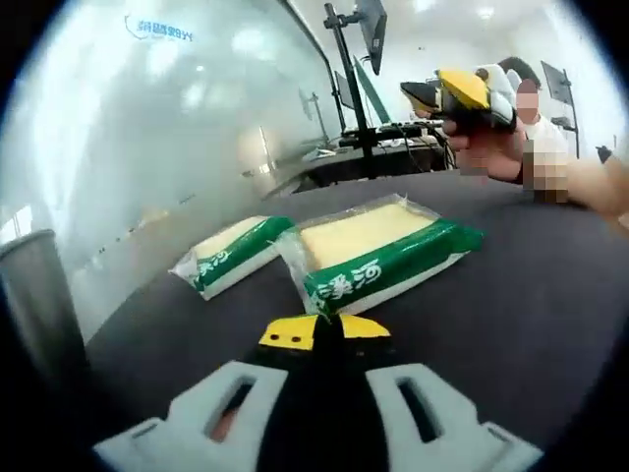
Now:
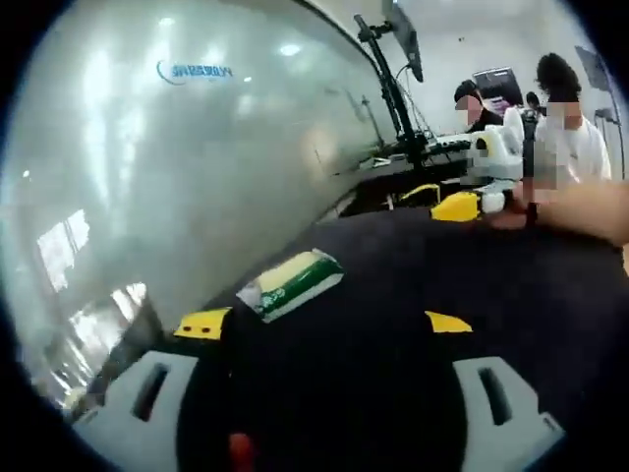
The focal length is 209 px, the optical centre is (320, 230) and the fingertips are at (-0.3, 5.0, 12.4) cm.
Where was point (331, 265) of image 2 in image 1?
[285, 221]
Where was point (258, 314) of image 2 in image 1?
[194, 286]
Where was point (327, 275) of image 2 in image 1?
[281, 233]
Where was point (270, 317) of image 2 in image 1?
[211, 290]
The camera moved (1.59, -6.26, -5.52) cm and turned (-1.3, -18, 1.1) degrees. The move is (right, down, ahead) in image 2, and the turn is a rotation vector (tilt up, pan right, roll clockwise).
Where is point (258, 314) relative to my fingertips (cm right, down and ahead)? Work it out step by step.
Match in image 1: (194, 286)
Lens distortion: large, but it mostly cancels out here
Corrected for the turn = (194, 286) rotated by (1.3, 18, -1.1) degrees = (273, 276)
Parallax in y = 276 - 314 = -38 px
Pixels from centre = 276 - 230 = 46 px
Depth = (focal length * move down - pixels from centre * move ahead) / parallax = (209 * (-6.26) - 46 * (-5.52)) / (-38) = (-1308.34 - (-253.92)) / (-38) = -1054.42 / (-38) = 27.7 cm
Right of the camera: about -9.0 cm
Down from the camera: about 12.3 cm
From the fingertips = (right, down, depth) - fingertips = (-9.0, 12.3, 27.7) - (-0.3, 5.0, 12.4) = (-8.7, 7.3, 15.3) cm
Between the fingers? no
